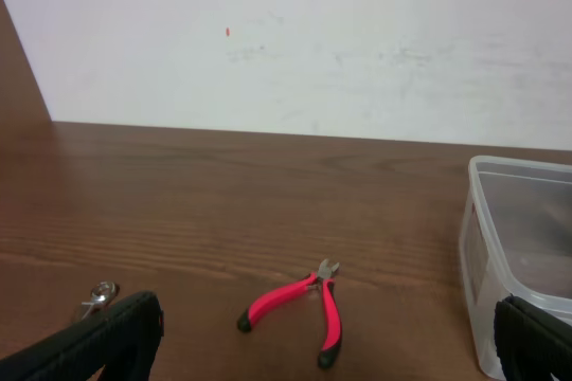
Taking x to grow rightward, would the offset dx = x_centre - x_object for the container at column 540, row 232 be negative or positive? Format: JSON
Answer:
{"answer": "negative"}
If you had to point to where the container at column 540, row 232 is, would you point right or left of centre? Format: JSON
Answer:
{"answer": "right"}
